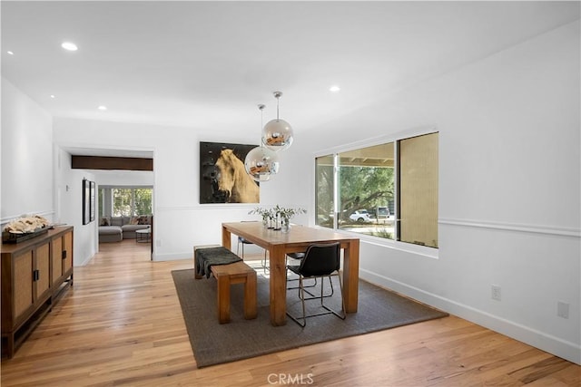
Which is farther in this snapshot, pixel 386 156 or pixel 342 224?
pixel 342 224

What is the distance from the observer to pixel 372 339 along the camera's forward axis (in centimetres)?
276

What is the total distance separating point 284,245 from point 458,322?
1.78 m

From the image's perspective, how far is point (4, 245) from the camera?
107 inches

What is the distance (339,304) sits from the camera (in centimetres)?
360

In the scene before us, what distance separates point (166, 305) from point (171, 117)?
2.98m

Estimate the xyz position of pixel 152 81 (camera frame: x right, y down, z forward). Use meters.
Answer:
(-1.47, -1.19, 3.52)

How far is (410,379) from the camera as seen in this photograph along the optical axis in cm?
216

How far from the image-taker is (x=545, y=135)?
2555 mm

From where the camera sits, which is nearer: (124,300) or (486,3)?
(486,3)

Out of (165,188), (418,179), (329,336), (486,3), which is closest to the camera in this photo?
(486,3)

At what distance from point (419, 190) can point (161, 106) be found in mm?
3555

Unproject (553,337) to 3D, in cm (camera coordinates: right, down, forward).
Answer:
(199, 109, 251)

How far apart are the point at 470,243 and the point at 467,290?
452mm

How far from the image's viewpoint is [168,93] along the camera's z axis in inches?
156

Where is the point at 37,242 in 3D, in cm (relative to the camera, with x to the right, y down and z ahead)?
(-227, 44, 298)

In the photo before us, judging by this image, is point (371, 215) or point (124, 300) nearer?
point (124, 300)

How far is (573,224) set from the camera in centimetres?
239

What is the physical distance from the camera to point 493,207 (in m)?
2.93

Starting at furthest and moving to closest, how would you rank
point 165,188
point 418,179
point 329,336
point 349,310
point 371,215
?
point 165,188 > point 371,215 > point 418,179 > point 349,310 > point 329,336

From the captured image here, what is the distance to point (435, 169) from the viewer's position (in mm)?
3666

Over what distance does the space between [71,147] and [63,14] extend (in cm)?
369

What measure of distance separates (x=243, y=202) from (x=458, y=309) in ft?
13.8
